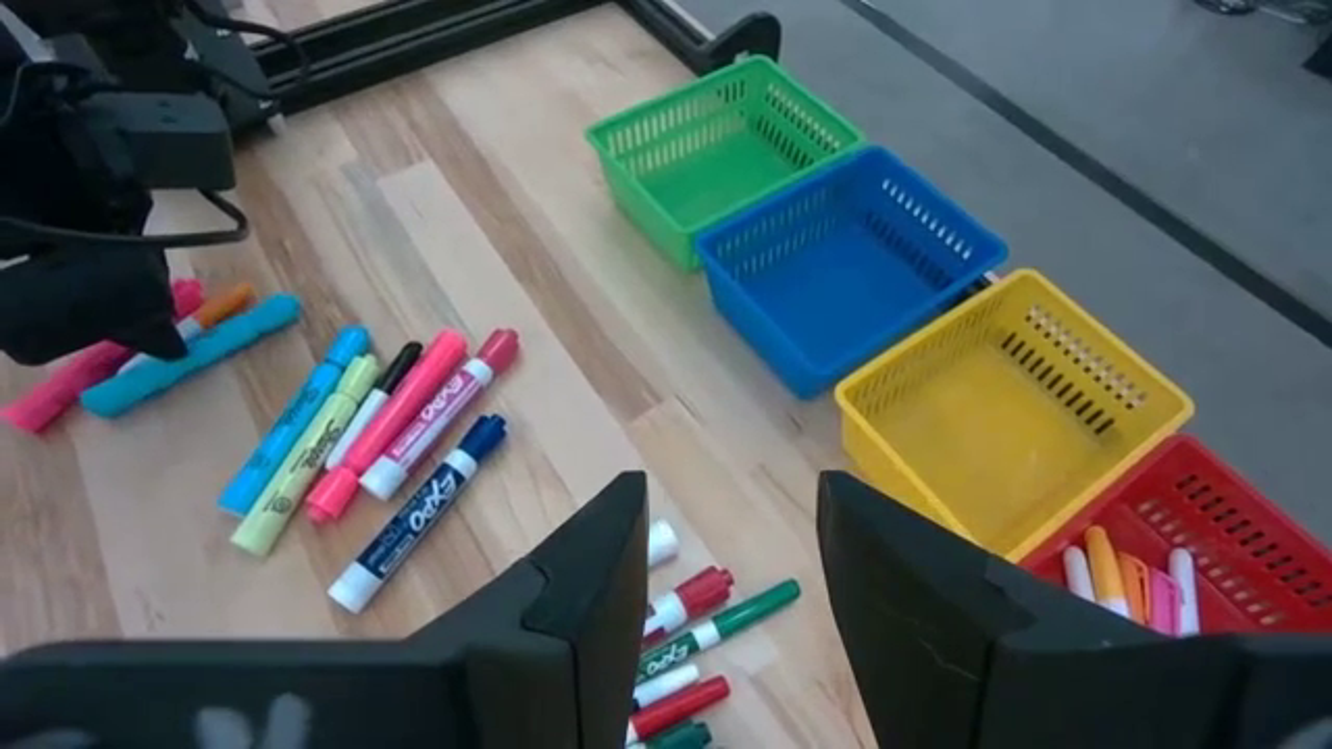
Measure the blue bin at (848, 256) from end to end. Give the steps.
Actual size: about 15.2 cm
Edges: (736, 329), (940, 192)
Size in pixels = sqrt((940 - 736)^2 + (329 - 192)^2) = 246 px
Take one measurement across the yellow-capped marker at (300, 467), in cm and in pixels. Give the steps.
Actual size: about 12.0 cm
Edges: (246, 550), (374, 357)
Size in pixels = sqrt((374 - 246)^2 + (550 - 357)^2) = 232 px
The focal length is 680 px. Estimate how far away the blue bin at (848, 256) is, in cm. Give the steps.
Distance = focal length * actual size / size in pixels = 680 * 15.2 / 246 = 42.0 cm
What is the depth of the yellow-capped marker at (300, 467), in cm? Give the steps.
Distance = focal length * actual size / size in pixels = 680 * 12.0 / 232 = 35.2 cm
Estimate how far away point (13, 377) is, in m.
0.40
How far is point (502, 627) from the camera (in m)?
0.06
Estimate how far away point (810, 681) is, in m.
0.32
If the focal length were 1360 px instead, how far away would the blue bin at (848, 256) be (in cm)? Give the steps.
Distance = focal length * actual size / size in pixels = 1360 * 15.2 / 246 = 84.0 cm
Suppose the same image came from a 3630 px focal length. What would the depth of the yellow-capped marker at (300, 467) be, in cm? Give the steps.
Distance = focal length * actual size / size in pixels = 3630 * 12.0 / 232 = 187.8 cm
